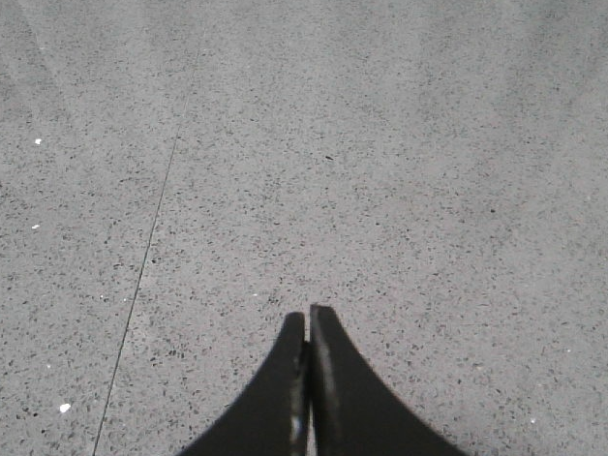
Checking: how far is the point at (x=394, y=432) from my camera right now? A rough figure will do. Answer in a sentence.
The point at (x=394, y=432) sits about 0.07 m away.
Checking: how far is the point at (x=597, y=82) from my camera right now? A rough figure will do. Answer in a sentence.
The point at (x=597, y=82) sits about 0.45 m away.
Checking: how far is the point at (x=356, y=303) from my camera right now? A rough figure will do. Answer in a sentence.
The point at (x=356, y=303) sits about 0.29 m away.
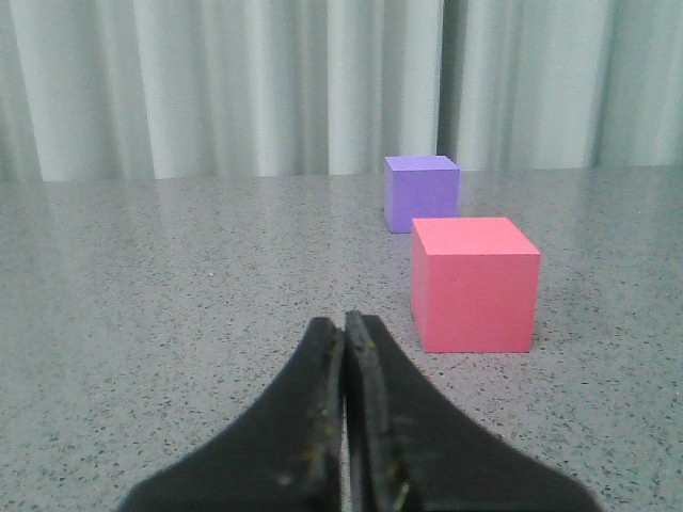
Checking: how far is the point at (x=444, y=431) from my camera right now? A rough figure will do. Answer in a sentence.
The point at (x=444, y=431) sits about 0.07 m away.
Checking: how far is the point at (x=249, y=416) from my camera right now? A rough figure will do. Answer in a sentence.
The point at (x=249, y=416) sits about 0.08 m away.
Checking: how far is the point at (x=565, y=334) from my camera right now? A rough figure will do. Answer in a sentence.
The point at (x=565, y=334) sits about 0.31 m away.
